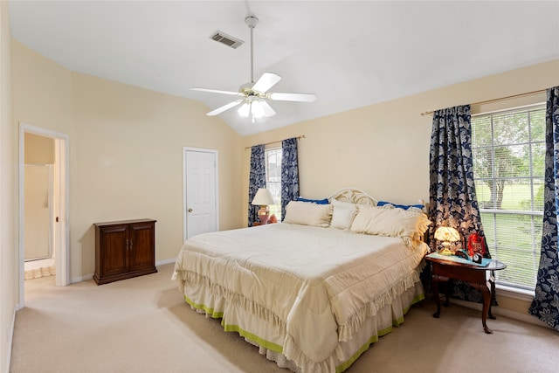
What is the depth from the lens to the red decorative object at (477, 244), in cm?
276.8
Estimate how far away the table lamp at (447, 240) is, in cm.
289.3
